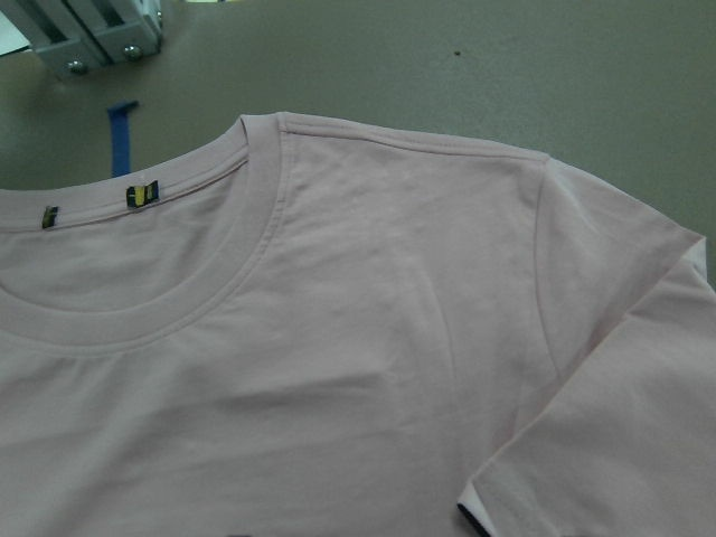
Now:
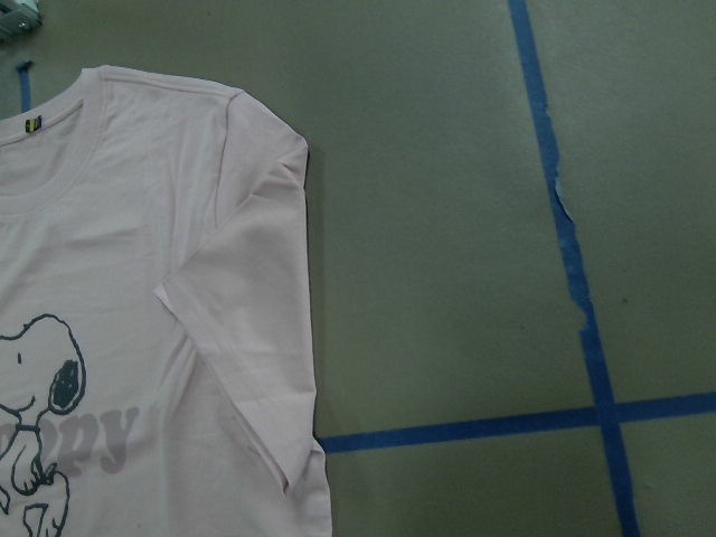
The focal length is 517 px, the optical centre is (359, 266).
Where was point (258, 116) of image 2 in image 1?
[590, 192]
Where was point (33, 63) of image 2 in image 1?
[138, 104]
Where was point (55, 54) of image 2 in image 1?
[182, 94]
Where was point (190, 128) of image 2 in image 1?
[460, 206]
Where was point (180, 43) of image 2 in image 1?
[416, 87]
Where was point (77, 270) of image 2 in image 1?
[248, 454]
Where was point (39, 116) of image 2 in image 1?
[154, 183]
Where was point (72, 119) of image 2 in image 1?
[221, 187]
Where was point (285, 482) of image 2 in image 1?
out of view
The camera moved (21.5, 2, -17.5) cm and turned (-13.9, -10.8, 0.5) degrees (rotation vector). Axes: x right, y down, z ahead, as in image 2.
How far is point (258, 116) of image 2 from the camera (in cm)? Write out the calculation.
In image 1: (590, 192)
Lens distortion: small
Corrected for the turn = (590, 192) rotated by (13.9, 10.8, -0.5) degrees = (742, 36)
Parallax in x = 742 - 258 = 484 px
Pixels from centre = 742 - 359 = 383 px
Depth = (focal length × move right - pixels from centre × move ahead) / parallax = (517 × 21.5 - 383 × (-17.5)) / 484 = (11115.5 - (-6702.5)) / 484 = 17818 / 484 = 36.8 cm
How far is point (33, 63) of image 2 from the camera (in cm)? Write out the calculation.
In image 1: (138, 104)
Lens distortion: small
Corrected for the turn = (138, 104) rotated by (13.9, 10.8, -0.5) degrees = (227, -31)
Parallax in x = 227 - 33 = 194 px
Pixels from centre = 227 - 359 = -132 px
Depth = (focal length × move right - pixels from centre × move ahead) / parallax = (517 × 21.5 - (-132) × (-17.5)) / 194 = (11115.5 - 2310) / 194 = 8805.5 / 194 = 45.4 cm
